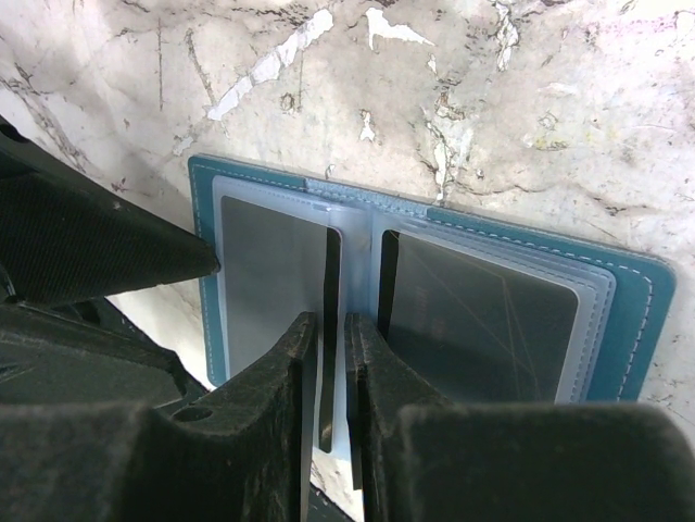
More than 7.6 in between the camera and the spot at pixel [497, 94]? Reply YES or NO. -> NO
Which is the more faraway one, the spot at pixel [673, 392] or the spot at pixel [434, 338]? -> the spot at pixel [434, 338]
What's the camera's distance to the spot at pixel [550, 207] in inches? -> 4.3 in
